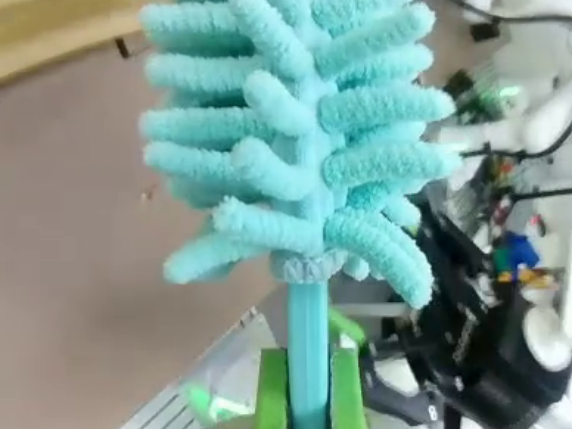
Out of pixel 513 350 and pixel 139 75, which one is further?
pixel 139 75

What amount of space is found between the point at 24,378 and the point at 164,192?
0.318 meters

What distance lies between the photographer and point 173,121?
0.110m

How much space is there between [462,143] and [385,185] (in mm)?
1751

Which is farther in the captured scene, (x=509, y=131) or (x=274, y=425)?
(x=509, y=131)

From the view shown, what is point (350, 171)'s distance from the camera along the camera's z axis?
0.108 meters

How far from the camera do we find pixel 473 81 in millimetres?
1960

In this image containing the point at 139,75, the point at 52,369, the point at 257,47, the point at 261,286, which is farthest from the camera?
the point at 261,286

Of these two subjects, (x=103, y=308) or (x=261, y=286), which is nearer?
(x=103, y=308)

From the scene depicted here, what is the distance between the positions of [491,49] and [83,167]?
6.727 ft

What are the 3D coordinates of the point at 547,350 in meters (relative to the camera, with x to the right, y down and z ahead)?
(0.163, 0.083, 0.299)

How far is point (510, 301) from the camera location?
329 millimetres

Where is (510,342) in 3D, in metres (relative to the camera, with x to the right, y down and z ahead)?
(0.141, 0.079, 0.308)

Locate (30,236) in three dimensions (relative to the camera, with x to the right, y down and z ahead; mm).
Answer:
(-302, 23, 582)

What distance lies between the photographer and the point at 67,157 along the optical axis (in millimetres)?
631

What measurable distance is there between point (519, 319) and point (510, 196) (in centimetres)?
207.5

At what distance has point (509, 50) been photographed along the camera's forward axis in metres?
2.479

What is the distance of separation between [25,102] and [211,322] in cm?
40.8

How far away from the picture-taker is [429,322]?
34.5 centimetres

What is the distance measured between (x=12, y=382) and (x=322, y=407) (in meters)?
0.551

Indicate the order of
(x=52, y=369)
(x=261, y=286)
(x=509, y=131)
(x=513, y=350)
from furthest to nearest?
(x=509, y=131)
(x=261, y=286)
(x=52, y=369)
(x=513, y=350)

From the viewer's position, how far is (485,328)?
0.333m

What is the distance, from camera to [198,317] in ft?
2.494
